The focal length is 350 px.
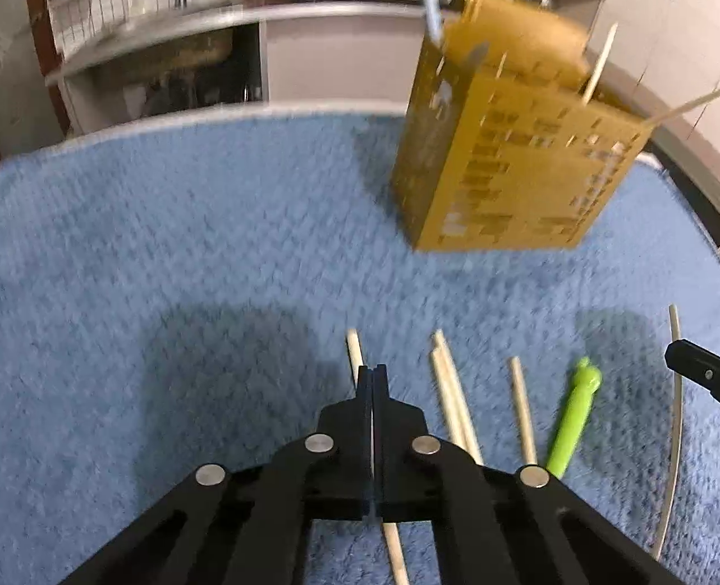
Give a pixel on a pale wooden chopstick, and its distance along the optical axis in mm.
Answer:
(402,579), 122 mm

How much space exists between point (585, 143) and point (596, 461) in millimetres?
194

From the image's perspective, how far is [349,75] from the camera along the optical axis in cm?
97.6

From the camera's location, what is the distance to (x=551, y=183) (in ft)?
0.616

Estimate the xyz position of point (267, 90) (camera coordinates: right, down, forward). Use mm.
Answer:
(-283, -609, 890)

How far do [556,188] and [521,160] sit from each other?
0.143ft

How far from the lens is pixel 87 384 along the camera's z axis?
15.4 centimetres

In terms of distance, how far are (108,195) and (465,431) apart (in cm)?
32.5

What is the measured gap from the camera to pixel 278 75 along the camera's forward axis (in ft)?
2.849

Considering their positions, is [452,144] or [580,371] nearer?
[452,144]

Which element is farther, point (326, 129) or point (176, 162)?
point (326, 129)

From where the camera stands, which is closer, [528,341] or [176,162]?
[528,341]

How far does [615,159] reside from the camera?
17.3 cm

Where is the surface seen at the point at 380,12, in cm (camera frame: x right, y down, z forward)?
(5.3, -80.8, 75.7)

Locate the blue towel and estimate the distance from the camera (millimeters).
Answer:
(147, 248), 210 millimeters

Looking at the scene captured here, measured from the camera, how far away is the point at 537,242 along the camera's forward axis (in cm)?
24.1

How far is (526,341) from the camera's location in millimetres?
200

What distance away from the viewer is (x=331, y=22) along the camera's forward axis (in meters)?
0.783

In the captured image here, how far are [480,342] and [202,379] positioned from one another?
16.0cm
